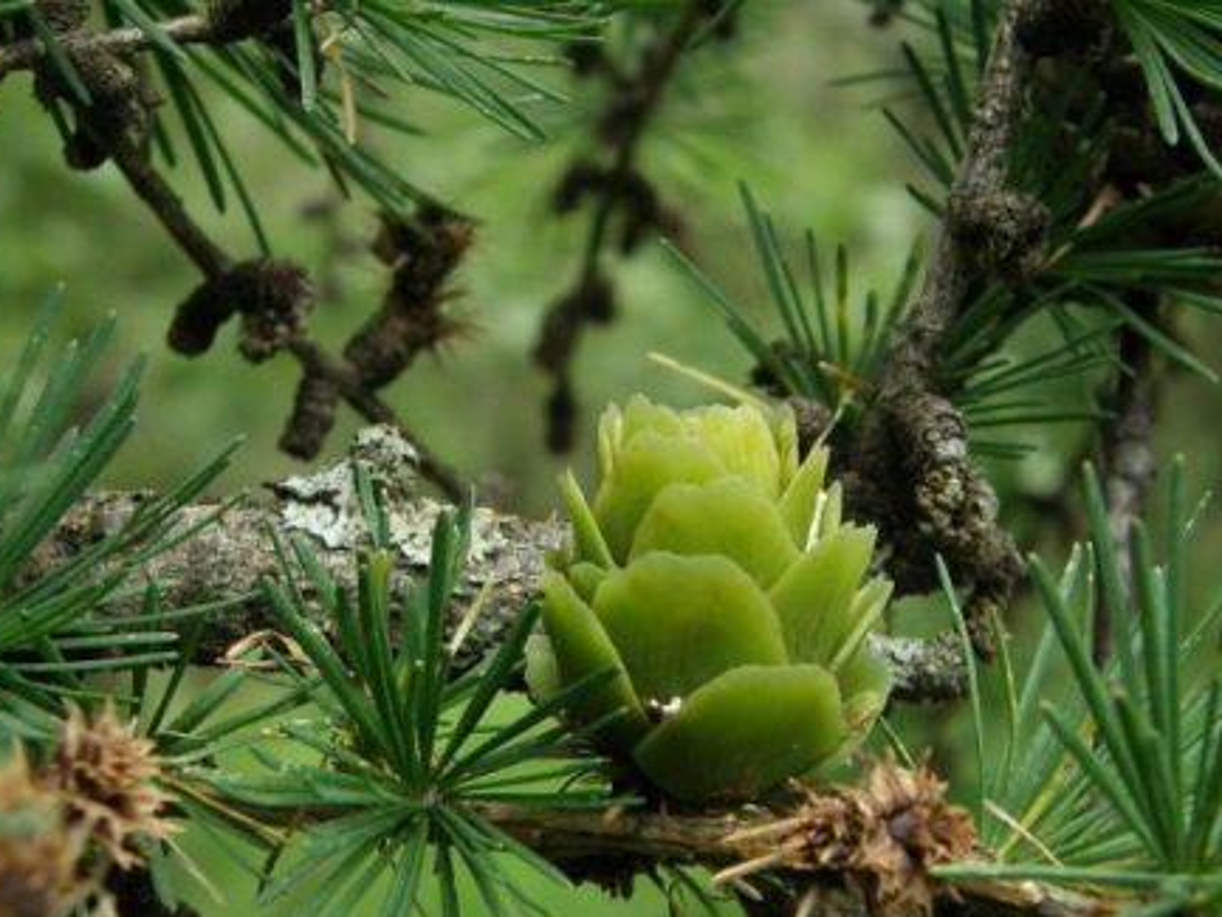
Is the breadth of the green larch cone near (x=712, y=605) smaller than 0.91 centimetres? no
